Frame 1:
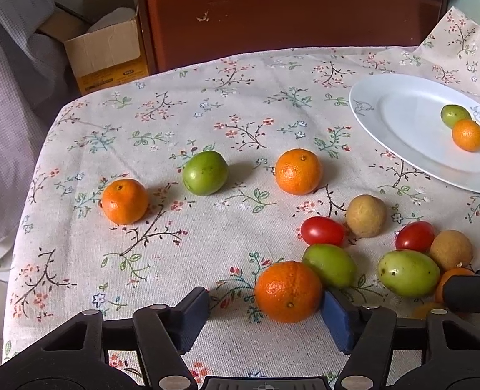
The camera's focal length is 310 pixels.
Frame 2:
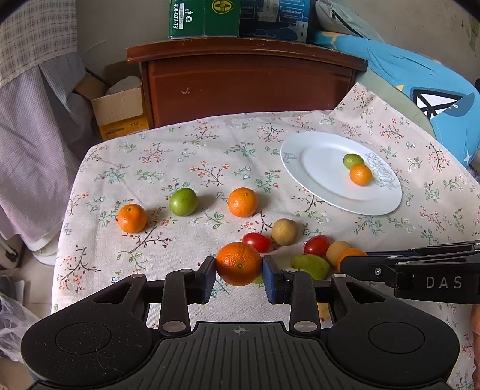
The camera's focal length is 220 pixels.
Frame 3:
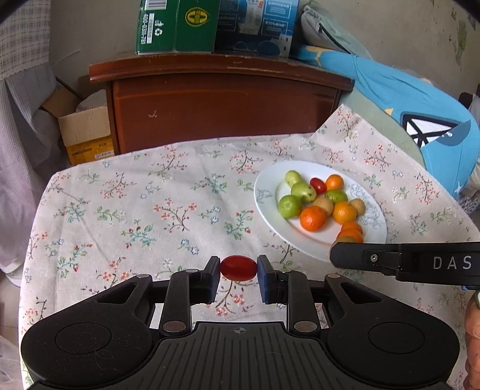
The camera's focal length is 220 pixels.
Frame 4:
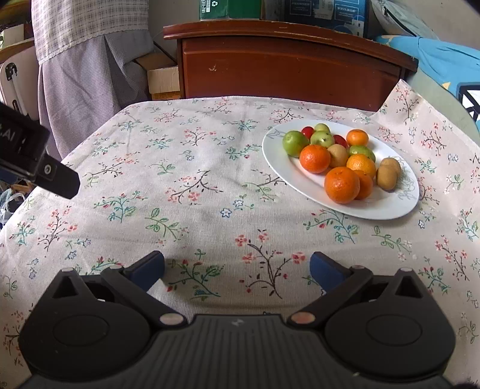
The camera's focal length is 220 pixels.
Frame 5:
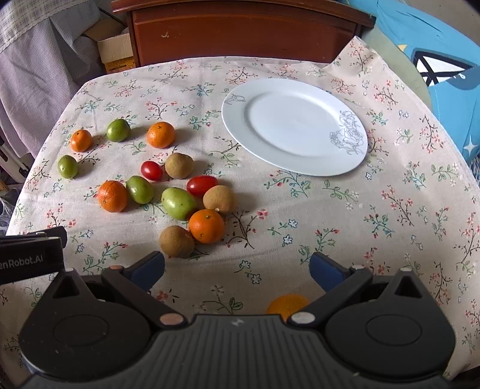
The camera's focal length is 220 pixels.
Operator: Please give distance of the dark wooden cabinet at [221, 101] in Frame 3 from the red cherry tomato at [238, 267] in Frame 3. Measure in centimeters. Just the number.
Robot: 30
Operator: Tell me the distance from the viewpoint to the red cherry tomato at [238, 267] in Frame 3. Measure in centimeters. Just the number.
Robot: 14
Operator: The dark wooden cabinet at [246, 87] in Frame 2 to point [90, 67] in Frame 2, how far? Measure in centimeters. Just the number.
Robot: 59
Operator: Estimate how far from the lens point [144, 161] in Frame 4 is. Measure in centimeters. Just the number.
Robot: 26
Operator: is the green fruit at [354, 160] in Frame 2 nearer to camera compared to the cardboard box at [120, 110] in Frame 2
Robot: Yes
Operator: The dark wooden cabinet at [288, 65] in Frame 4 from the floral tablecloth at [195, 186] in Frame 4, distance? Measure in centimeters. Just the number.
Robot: 30
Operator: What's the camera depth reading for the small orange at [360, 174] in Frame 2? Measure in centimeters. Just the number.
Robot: 28
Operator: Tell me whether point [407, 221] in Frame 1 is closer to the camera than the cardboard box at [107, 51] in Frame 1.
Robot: Yes
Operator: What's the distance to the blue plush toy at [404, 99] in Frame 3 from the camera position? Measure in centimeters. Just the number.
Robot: 29
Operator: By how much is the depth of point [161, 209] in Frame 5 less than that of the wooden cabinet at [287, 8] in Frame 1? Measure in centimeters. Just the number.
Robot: 13
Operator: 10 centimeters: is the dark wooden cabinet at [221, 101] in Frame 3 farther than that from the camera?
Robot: Yes
